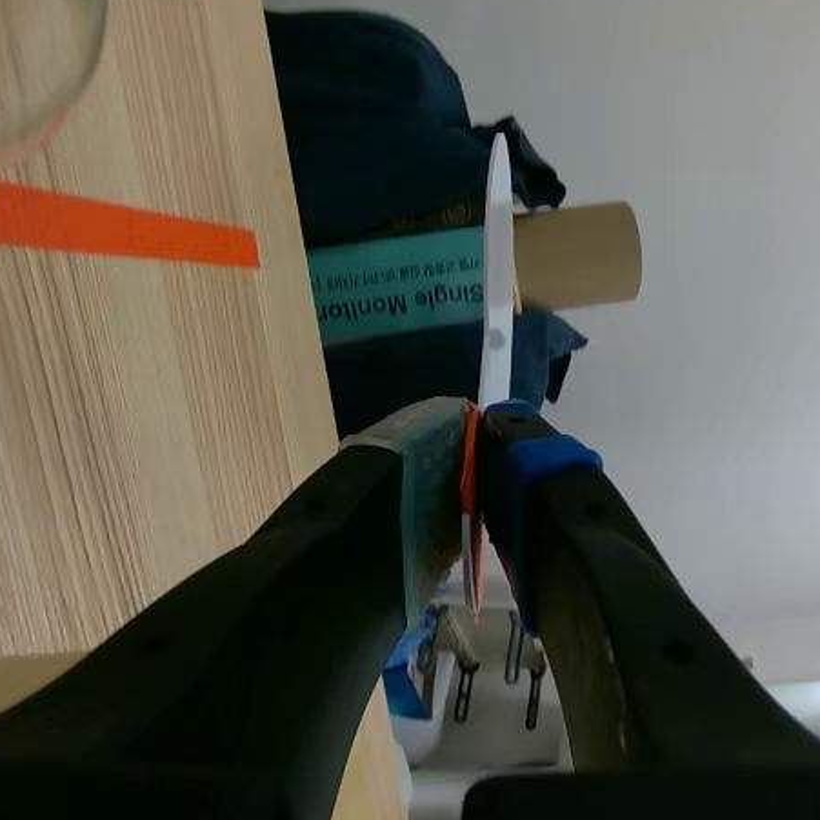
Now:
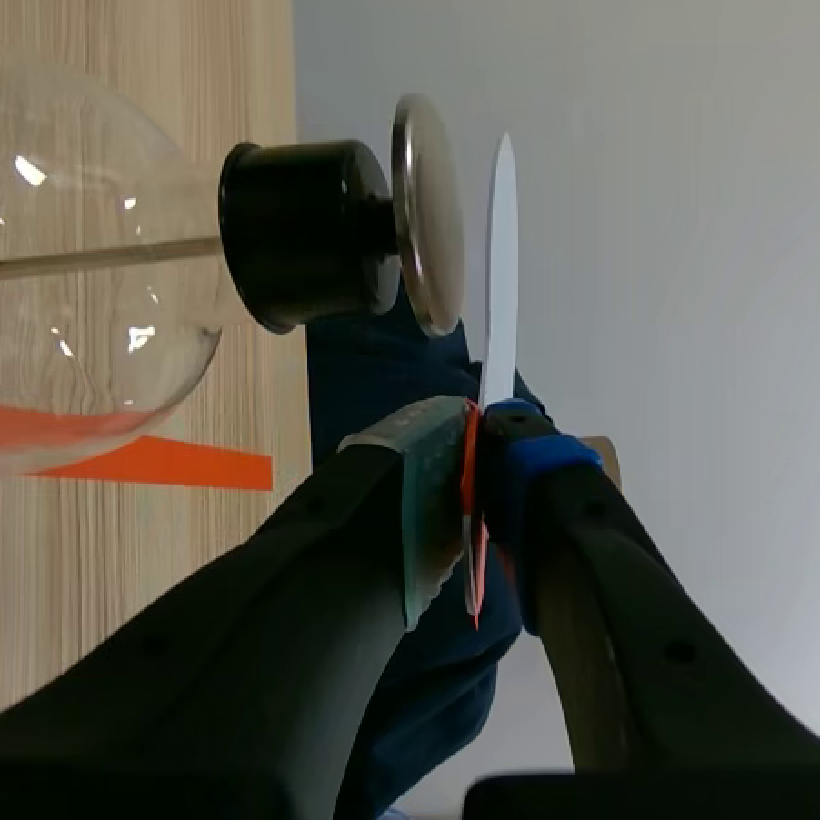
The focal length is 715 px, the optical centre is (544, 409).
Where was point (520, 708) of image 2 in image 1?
hidden
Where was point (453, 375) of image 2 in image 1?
[452, 134]
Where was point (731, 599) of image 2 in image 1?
[754, 377]
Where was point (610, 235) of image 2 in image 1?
out of view
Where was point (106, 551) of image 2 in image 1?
[67, 328]
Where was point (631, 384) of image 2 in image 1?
[652, 151]
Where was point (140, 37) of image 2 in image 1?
out of view
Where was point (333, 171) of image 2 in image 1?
moved
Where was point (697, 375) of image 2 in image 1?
[725, 137]
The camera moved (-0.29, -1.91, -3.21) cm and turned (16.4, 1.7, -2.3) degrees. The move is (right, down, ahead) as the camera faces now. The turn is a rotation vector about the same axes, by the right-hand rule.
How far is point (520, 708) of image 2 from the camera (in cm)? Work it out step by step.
Match in image 1: hidden, so can't triangulate
Estimated depth: about 149.1 cm
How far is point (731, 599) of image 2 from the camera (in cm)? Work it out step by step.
Match in image 1: (754, 377)
Lens distortion: small
With the camera's turn undone = (754, 377) rotated by (-16.4, -1.7, 2.3) degrees = (734, 593)
Disparity in y = 593 - 599 = -6 px, too small to triangulate
Estimated depth: about 127.8 cm
